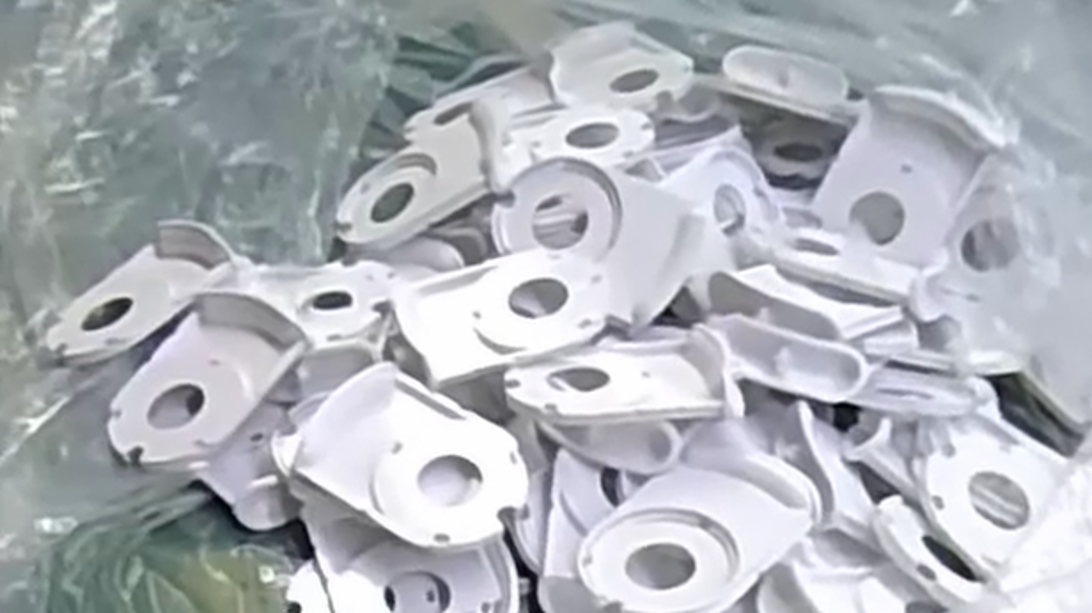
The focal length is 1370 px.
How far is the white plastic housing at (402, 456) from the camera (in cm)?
50.3
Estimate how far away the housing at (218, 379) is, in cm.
52.3
